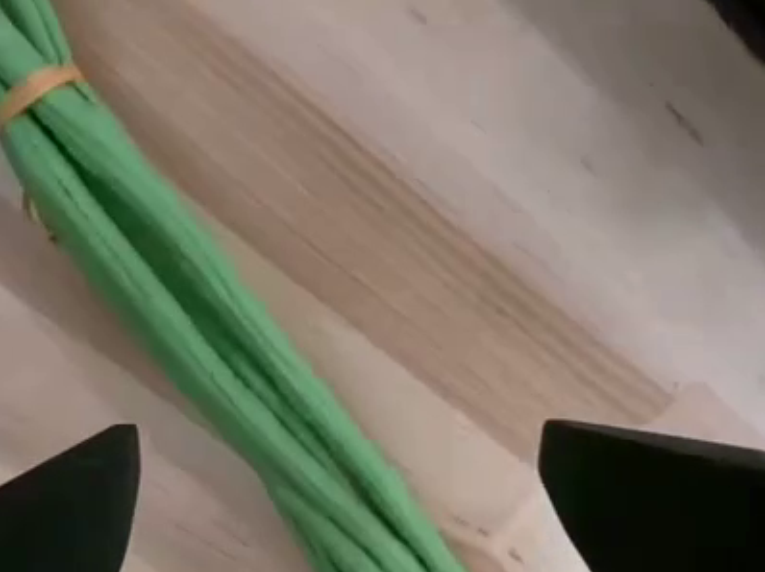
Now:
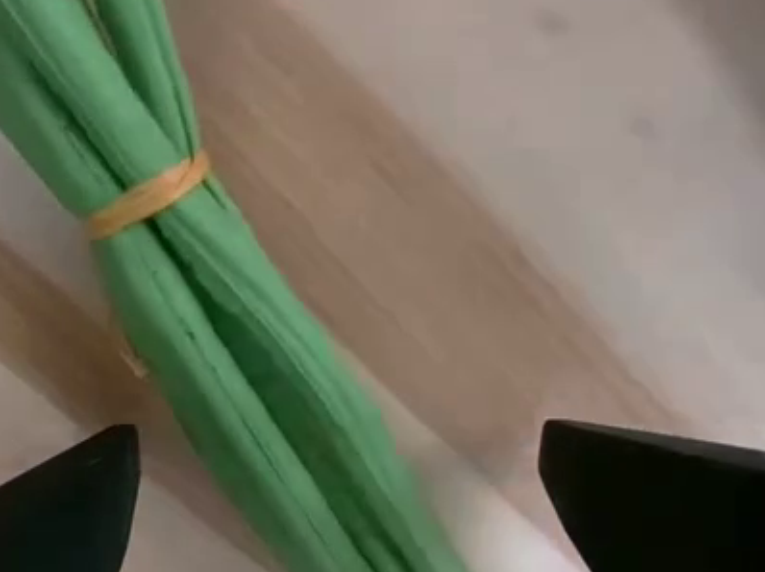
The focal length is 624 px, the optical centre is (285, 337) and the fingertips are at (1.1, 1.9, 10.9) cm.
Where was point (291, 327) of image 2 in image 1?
[145, 185]
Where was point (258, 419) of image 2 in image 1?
[129, 257]
